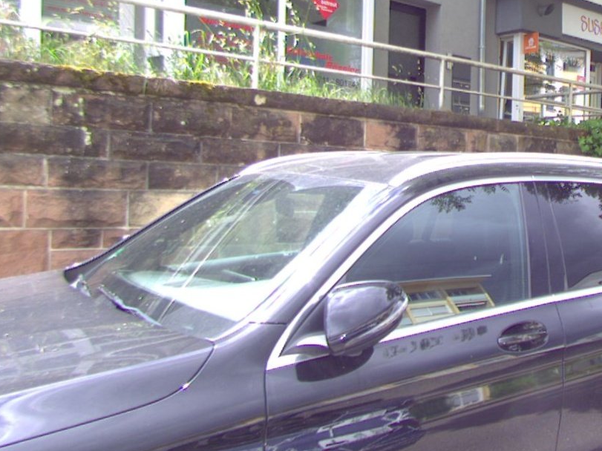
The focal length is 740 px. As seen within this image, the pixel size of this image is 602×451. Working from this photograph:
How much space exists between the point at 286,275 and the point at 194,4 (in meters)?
1.87

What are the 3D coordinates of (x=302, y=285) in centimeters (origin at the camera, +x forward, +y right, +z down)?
(365, 2, 28)

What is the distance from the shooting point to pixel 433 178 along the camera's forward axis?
7.29 feet

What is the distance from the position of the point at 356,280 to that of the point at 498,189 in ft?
4.04

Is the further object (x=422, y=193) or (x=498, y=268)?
(x=498, y=268)

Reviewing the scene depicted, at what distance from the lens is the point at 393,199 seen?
92.8 inches

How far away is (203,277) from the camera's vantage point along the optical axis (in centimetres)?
347

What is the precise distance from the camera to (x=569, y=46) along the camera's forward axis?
1263cm

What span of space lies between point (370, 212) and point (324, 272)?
153cm

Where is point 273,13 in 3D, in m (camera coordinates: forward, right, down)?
(4.95, -0.17, -1.34)

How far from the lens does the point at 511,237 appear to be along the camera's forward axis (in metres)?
2.61

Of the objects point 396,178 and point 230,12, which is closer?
point 396,178

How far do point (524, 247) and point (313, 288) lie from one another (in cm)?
139

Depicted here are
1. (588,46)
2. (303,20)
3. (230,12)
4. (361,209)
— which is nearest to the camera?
(361,209)

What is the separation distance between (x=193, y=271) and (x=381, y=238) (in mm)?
1413

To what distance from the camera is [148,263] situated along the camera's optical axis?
3210 mm

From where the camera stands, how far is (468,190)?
2.58 meters

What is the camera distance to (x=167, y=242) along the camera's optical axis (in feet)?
10.8

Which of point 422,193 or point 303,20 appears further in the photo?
point 303,20

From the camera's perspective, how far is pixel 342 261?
12.4ft

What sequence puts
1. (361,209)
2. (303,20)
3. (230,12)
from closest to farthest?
1. (361,209)
2. (230,12)
3. (303,20)

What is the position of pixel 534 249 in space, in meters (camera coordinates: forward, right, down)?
(2.44, 0.80, 0.08)

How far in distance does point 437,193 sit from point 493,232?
383mm
